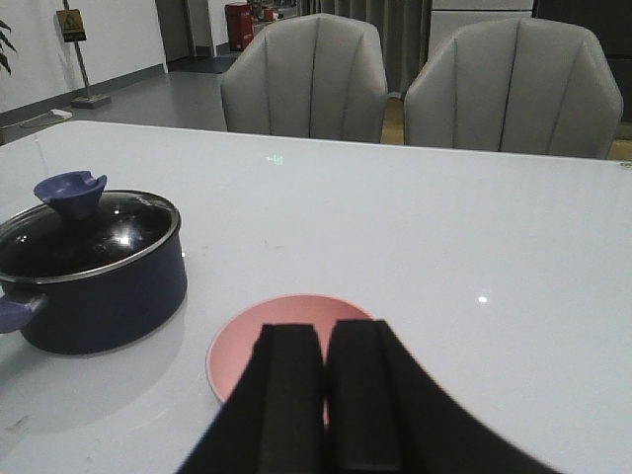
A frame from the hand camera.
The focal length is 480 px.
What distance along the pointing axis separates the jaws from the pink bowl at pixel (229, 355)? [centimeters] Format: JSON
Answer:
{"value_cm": 21.6}
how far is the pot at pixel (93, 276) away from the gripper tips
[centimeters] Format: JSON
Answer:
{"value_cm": 33.6}
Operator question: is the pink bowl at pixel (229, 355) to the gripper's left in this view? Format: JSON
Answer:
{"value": true}
